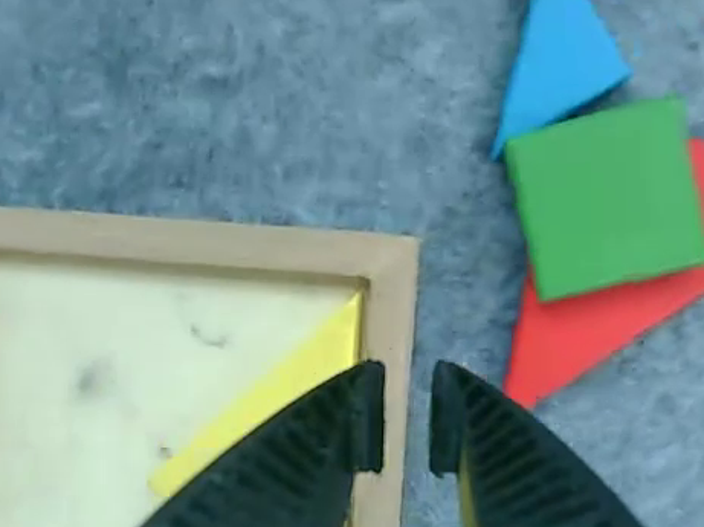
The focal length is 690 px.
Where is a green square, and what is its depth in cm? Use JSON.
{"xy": [602, 179], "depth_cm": 13.8}
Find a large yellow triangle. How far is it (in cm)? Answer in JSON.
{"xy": [330, 352], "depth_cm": 16.0}
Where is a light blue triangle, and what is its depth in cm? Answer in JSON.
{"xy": [568, 61], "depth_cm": 14.7}
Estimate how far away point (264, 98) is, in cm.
16.5
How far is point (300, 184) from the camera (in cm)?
16.6
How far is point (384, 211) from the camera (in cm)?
16.4
